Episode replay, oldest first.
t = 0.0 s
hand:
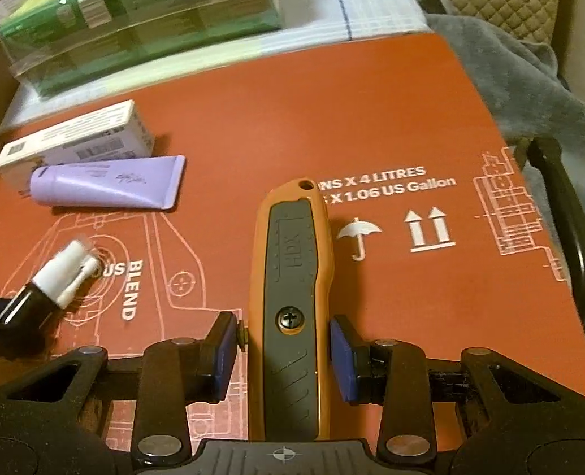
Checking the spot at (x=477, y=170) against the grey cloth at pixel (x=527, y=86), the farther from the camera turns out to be the grey cloth at pixel (x=527, y=86).
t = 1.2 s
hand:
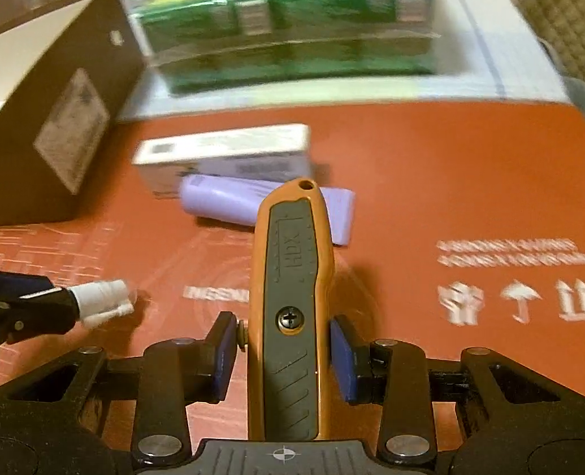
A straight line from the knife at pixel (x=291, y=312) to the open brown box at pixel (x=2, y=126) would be 24.8 centimeters long.
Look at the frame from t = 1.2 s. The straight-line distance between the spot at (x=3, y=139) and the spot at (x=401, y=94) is 32.1 centimeters.
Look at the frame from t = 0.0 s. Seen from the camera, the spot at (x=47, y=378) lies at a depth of 7.4 centimeters.
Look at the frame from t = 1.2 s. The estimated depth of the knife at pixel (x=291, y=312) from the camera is 14.0 centimeters.
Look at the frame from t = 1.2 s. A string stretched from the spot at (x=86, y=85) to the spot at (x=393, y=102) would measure 27.7 centimeters.
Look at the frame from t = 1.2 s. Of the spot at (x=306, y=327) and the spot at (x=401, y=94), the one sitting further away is the spot at (x=401, y=94).
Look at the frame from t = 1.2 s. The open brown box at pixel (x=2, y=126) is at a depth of 23.9 centimeters.
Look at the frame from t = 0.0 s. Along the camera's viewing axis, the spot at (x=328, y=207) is 23.3 centimeters out.
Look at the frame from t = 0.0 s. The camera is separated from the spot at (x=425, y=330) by 18.5 centimeters.
